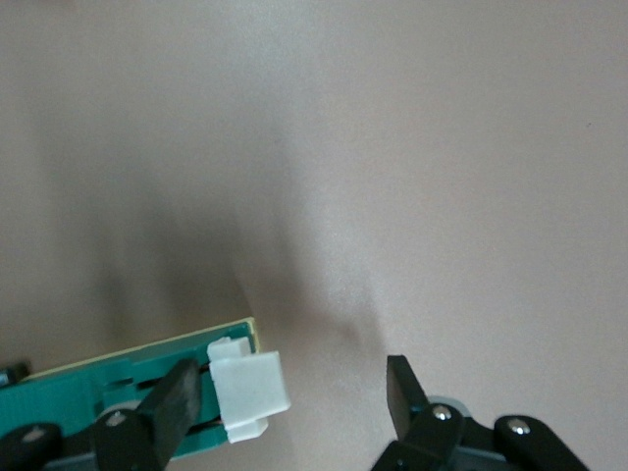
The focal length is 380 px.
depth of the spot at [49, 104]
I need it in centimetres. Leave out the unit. 20.1
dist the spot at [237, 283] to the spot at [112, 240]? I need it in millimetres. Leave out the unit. 69
